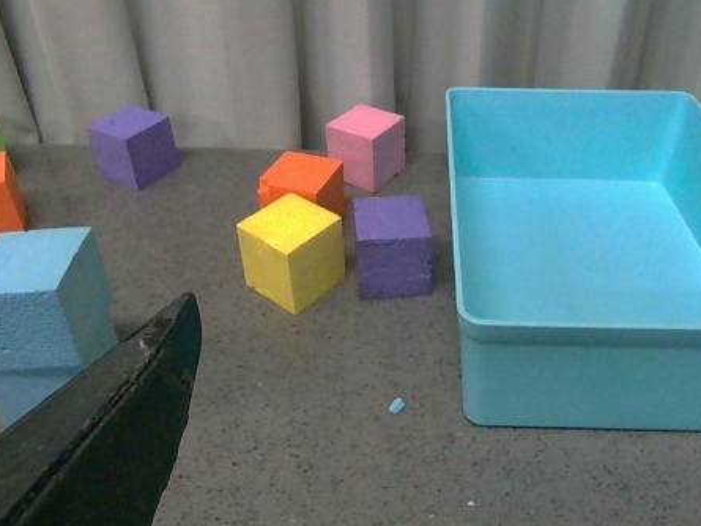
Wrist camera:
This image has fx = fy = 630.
- From the wrist camera, does the turquoise bin near (646,391) show up left or right of the gripper?
- right
- Report the distance the turquoise bin near (646,391) lies ahead of the fingertips along the gripper's heading.
- 179 mm
